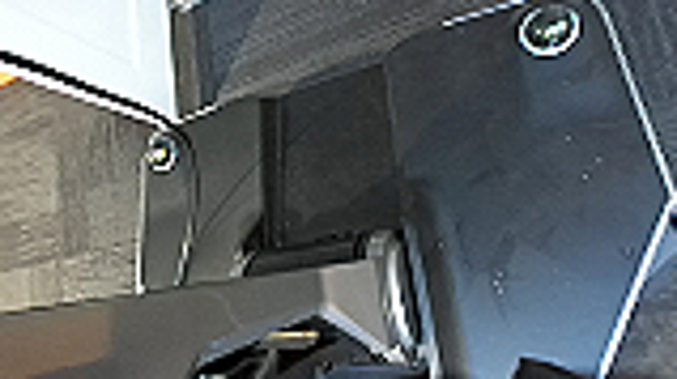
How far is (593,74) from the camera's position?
37.8 centimetres

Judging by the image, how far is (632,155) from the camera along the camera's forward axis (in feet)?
1.147

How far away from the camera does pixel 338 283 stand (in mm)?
264

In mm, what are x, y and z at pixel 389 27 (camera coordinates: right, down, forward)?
(103, -325, 752)

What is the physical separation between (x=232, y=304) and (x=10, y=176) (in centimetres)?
141.0

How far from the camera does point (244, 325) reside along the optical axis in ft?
0.549

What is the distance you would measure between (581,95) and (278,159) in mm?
371

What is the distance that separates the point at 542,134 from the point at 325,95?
0.295 meters

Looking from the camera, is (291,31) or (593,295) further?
(291,31)

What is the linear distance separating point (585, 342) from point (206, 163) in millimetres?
505

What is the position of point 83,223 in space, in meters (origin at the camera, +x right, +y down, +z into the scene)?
(-0.713, 0.095, 1.015)

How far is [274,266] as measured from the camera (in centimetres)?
37.4

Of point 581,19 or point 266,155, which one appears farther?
point 266,155

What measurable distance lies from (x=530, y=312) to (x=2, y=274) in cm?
146.5

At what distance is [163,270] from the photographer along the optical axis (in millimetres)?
537

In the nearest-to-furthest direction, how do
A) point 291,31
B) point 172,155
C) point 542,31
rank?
point 542,31 < point 172,155 < point 291,31

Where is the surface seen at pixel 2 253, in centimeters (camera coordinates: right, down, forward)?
(-106.2, 20.2, 113.8)

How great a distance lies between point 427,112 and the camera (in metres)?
0.439

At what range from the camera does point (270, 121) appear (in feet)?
1.804

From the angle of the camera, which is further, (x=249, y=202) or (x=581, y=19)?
(x=249, y=202)

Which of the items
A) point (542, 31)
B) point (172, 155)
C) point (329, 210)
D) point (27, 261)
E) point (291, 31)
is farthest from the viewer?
point (27, 261)

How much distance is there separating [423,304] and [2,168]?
4.738 feet

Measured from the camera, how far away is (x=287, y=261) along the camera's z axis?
37.1 cm
